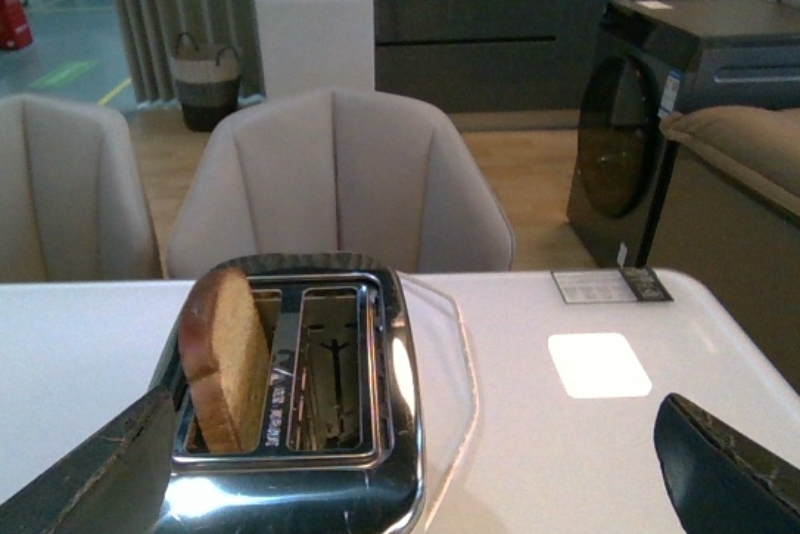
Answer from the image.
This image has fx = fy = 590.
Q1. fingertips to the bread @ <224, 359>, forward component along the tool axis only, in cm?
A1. 17.2

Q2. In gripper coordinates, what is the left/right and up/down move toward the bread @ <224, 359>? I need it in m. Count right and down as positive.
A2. (-0.083, 0.122)

